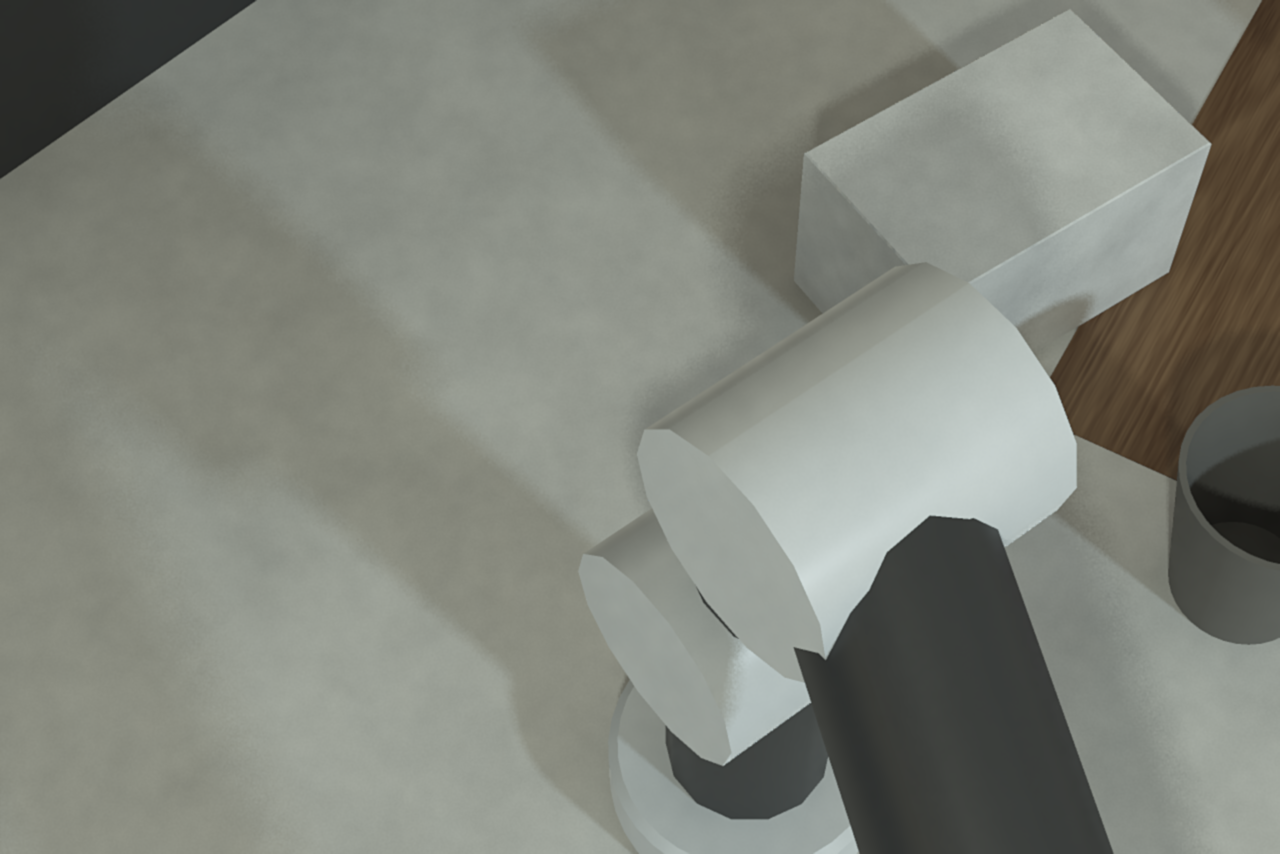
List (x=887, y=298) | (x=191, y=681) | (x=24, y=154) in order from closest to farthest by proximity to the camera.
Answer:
(x=887, y=298)
(x=191, y=681)
(x=24, y=154)

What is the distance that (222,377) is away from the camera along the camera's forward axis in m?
1.021

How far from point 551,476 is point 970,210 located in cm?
22.6

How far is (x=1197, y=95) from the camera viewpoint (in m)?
1.104

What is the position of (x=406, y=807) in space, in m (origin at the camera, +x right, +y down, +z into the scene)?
(-0.099, 0.161, 0.905)

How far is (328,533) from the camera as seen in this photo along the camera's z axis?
0.975 meters

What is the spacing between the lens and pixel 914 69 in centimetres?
111.6

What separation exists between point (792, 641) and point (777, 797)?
25.0 centimetres

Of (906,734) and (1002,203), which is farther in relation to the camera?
(1002,203)

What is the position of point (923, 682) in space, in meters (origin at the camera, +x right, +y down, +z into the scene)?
(0.077, 0.069, 0.580)

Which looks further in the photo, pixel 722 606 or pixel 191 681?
pixel 191 681

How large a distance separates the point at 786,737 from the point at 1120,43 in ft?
1.628

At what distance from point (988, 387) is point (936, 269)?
0.044m

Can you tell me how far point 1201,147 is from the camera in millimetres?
959

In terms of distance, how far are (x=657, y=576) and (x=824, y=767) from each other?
18.3cm

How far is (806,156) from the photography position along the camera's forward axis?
3.152 ft

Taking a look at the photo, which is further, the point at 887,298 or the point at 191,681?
the point at 191,681

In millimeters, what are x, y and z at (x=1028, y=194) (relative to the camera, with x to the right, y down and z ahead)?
(172, -103, 946)

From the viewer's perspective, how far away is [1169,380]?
101.2 cm

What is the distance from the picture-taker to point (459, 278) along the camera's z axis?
3.444 ft

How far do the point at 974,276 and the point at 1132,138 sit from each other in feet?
0.354

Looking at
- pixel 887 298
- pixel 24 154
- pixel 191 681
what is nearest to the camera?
pixel 887 298

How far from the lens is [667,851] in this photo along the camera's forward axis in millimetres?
859
